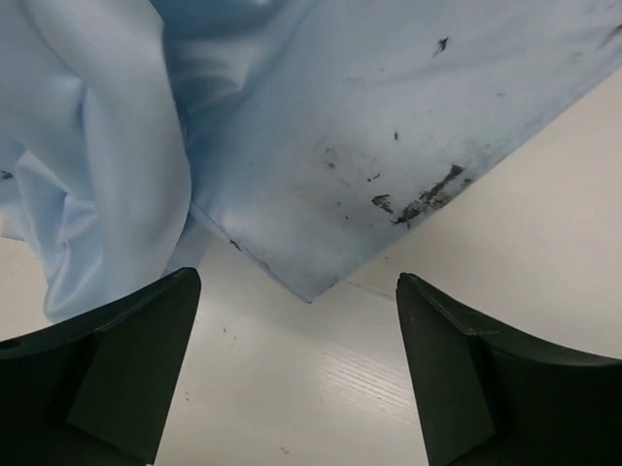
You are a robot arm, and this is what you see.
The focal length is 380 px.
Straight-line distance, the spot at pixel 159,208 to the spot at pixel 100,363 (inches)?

About 4.3 in.

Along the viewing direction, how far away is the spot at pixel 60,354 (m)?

About 0.069 m.

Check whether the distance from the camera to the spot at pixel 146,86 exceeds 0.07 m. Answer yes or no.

Yes.

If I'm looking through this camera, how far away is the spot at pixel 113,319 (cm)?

About 9.2 cm.

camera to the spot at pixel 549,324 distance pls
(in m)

About 0.347 m.

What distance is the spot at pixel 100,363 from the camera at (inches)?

About 3.2 in.

